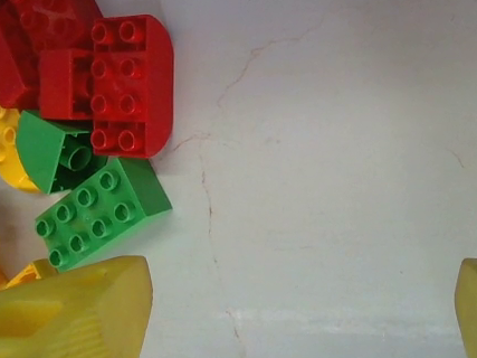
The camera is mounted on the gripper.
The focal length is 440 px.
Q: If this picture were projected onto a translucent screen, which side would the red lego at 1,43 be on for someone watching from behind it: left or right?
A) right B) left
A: A
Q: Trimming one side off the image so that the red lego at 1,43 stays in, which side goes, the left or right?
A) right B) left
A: A
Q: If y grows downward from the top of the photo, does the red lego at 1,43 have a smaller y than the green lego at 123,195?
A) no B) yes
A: B
